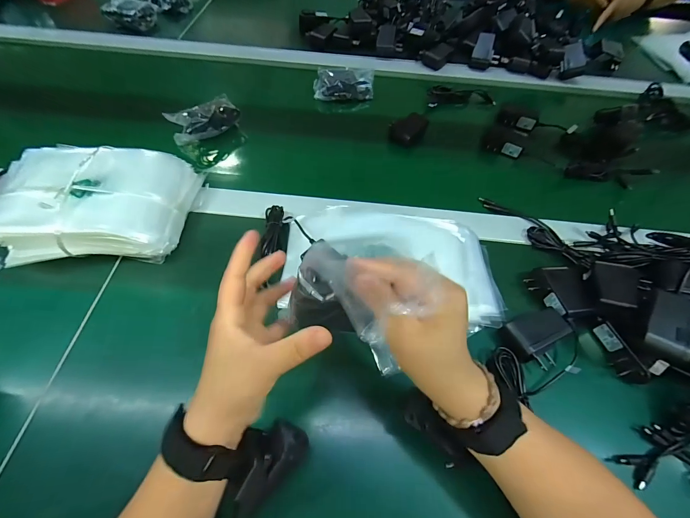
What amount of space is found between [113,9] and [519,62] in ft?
3.17

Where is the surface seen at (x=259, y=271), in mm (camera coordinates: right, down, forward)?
(-76, 11, 278)

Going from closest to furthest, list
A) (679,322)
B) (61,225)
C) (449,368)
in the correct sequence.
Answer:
(449,368) → (679,322) → (61,225)

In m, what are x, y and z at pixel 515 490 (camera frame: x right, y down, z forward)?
(0.137, 0.187, 0.252)

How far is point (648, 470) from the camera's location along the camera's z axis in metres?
0.31

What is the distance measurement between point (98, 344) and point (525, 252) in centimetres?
58.1

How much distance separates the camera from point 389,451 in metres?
0.34

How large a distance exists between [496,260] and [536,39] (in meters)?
0.63

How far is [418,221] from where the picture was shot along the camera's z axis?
0.44 m

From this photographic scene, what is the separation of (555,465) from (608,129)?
688mm

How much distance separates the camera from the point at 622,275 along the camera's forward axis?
1.237ft

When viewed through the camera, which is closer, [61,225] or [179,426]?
[179,426]

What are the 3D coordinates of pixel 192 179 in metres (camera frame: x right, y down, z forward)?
(-0.228, -0.119, 0.468)

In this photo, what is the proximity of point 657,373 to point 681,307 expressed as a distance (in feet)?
0.24

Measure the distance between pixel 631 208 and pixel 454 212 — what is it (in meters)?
0.81

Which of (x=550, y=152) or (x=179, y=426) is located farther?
(x=550, y=152)

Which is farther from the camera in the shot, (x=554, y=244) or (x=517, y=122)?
(x=517, y=122)

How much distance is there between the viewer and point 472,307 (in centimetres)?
37.5

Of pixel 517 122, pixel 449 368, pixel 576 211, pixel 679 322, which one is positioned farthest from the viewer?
pixel 517 122

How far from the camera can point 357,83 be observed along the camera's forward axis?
65.5 centimetres

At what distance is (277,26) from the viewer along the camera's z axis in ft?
3.79

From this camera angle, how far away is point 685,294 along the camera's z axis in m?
0.35

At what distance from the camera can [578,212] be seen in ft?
1.88
